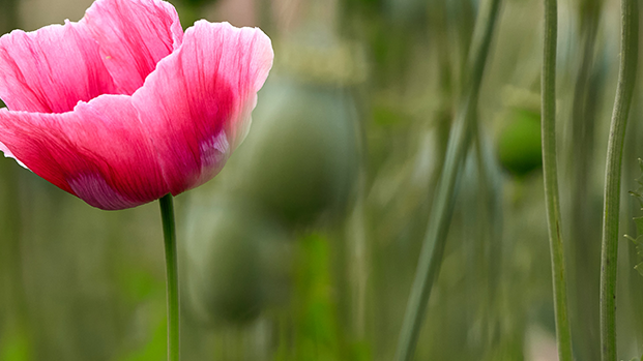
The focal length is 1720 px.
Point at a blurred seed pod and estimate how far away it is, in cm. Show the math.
Location: (302, 139)
Edges: (286, 228), (323, 41)
Span in the image = √((323 − 286)² + (228 − 41)²) = 191 px
Actual span ≈ 6.3 cm
Depth = focal length × actual span ÷ span in the image = 1720 × 6.3 ÷ 191 = 56.7 cm
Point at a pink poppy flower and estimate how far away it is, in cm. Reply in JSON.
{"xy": [125, 99], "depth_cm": 43.4}
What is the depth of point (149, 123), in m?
0.439
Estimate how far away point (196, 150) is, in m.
0.448
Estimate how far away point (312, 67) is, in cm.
58.8
